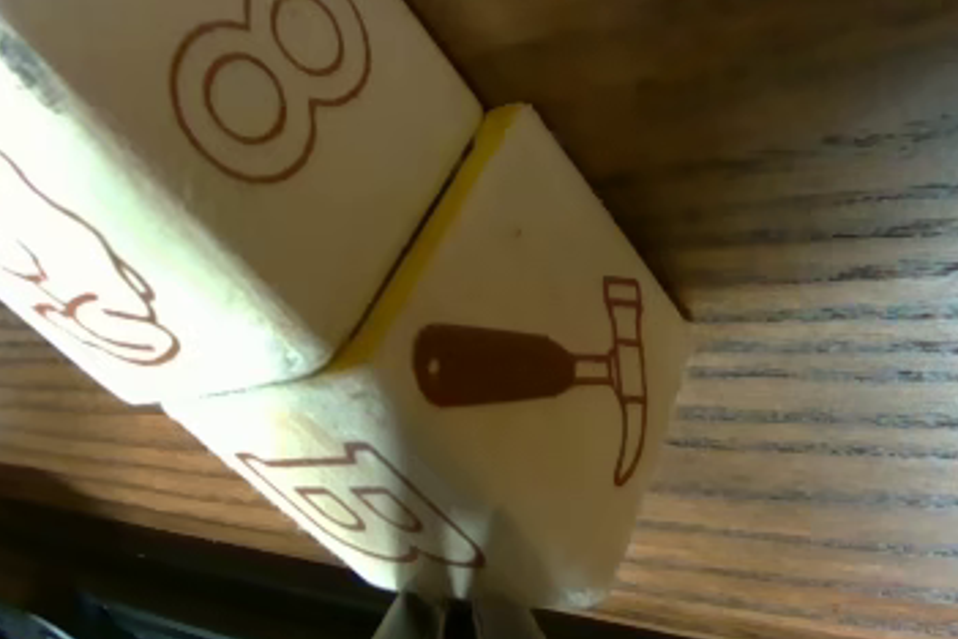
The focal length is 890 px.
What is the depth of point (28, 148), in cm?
5.4
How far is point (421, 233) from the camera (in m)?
0.069
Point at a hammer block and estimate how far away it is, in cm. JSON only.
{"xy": [451, 454], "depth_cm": 6.8}
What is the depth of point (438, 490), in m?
0.070
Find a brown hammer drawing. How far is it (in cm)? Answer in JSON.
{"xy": [481, 364], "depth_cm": 6.9}
